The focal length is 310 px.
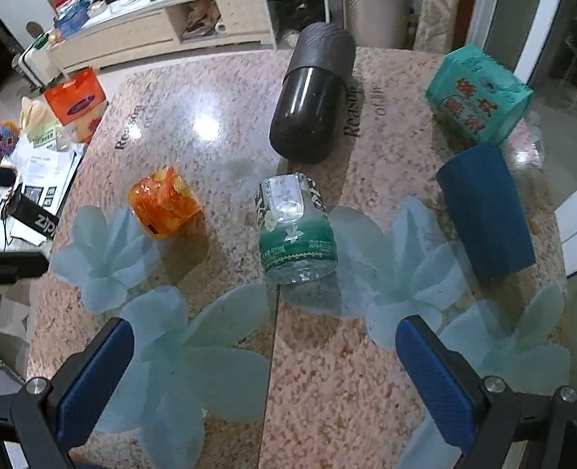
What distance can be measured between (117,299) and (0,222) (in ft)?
3.252

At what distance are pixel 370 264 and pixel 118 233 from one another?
288mm

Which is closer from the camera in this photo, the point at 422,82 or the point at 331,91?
the point at 331,91

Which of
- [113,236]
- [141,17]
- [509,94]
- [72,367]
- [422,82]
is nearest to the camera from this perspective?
[72,367]

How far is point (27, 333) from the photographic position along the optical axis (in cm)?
107.5

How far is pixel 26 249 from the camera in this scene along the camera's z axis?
0.700m

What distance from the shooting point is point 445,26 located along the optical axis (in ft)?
3.489

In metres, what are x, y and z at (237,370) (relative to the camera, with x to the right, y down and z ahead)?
(-0.046, 0.125, 0.263)

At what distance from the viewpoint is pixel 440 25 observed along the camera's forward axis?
106.5 cm

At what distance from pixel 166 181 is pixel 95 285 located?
6.30 inches

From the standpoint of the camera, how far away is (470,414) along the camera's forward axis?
2.38 inches

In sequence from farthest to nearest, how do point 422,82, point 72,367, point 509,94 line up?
1. point 422,82
2. point 509,94
3. point 72,367

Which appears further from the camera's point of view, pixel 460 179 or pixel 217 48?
pixel 217 48

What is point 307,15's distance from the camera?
1.384 metres

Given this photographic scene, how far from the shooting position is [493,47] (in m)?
1.097

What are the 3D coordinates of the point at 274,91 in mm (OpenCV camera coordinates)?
(-17, -192, 387)

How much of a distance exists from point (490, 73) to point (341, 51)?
17.1 cm

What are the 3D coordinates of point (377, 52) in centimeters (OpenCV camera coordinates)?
(13.9, -27.4, 39.8)

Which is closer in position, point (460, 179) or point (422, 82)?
point (460, 179)

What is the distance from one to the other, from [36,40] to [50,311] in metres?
2.885

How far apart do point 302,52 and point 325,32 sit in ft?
0.144

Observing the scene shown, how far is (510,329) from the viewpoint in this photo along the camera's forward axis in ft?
0.787

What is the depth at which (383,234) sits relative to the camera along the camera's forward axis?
11.61 inches
